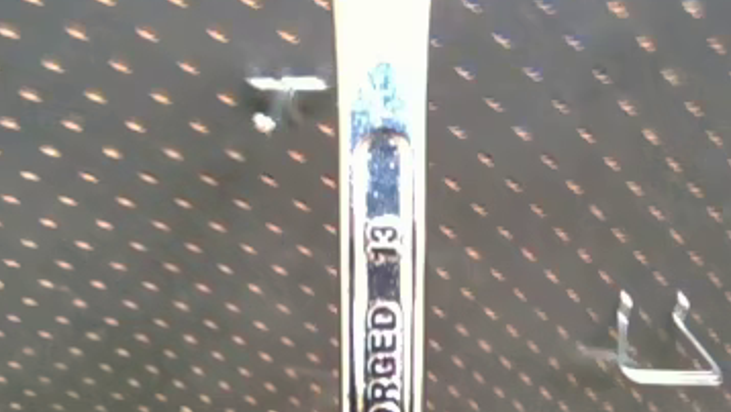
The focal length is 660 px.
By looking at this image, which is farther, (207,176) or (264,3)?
(207,176)

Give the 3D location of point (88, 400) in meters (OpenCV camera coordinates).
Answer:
(-0.164, 0.116, 0.385)

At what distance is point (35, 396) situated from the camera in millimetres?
384

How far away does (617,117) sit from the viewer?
259mm

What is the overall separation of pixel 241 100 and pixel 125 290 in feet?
0.419

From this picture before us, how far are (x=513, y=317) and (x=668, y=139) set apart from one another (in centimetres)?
11.4

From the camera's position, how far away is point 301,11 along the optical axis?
237mm

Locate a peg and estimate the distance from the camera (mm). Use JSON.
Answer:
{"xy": [280, 92], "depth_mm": 257}

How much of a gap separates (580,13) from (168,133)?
0.164 meters

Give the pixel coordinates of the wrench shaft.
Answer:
[380,239]

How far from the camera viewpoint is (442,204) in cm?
28.8

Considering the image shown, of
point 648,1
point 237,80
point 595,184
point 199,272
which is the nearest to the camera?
point 648,1

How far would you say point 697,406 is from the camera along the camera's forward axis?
14.57 inches

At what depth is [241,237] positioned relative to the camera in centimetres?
30.2

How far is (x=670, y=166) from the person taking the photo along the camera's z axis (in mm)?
273

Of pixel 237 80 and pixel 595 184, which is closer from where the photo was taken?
pixel 237 80

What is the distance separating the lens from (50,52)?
24.9cm

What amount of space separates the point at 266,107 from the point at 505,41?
9.3cm

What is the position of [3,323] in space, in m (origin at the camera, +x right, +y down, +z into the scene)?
(-0.191, 0.062, 0.344)
